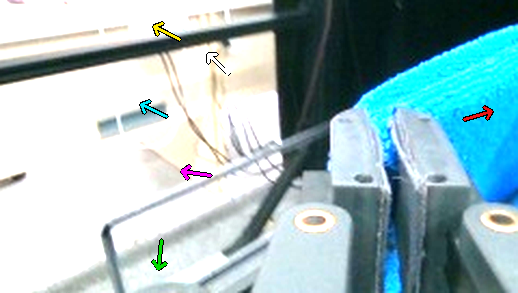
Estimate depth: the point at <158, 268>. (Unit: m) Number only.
1.46

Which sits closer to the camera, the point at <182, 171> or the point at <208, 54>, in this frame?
point at <208, 54>

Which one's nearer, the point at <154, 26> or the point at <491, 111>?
point at <491, 111>

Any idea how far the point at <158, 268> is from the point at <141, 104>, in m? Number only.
0.49

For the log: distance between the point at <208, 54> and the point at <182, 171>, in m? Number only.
0.55

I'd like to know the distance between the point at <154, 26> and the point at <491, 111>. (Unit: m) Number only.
1.34

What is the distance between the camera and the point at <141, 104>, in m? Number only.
1.47

